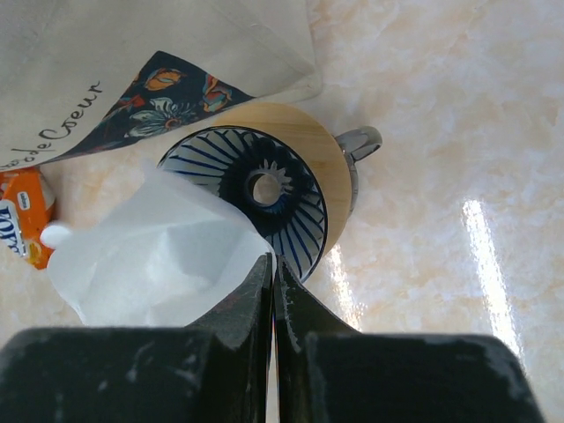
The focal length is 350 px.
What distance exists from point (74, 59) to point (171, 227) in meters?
0.090

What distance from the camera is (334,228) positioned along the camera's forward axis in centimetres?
21.7

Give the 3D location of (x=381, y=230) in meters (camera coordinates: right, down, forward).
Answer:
(0.090, 0.015, 0.312)

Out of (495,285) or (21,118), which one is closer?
(21,118)

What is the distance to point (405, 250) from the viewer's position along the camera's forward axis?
12.03 inches

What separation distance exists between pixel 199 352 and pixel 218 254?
0.139 meters

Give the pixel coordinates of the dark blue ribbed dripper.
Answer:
(300, 220)

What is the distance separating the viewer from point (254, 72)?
0.269 meters

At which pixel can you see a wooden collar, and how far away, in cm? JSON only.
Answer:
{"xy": [308, 145], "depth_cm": 22.1}

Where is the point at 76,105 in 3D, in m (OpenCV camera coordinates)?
(-0.116, -0.061, 0.193)

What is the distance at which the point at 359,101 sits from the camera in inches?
12.24

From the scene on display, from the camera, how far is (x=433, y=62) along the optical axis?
0.948ft

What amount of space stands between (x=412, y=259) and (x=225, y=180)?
7.19 inches

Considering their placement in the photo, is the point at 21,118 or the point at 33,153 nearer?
the point at 21,118

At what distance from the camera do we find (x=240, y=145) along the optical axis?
18.4cm

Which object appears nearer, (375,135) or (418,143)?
(375,135)

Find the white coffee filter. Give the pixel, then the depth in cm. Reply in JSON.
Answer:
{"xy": [150, 256], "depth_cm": 16.9}

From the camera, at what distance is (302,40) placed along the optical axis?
308 millimetres

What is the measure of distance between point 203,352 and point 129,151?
0.413 m

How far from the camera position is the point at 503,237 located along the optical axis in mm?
279
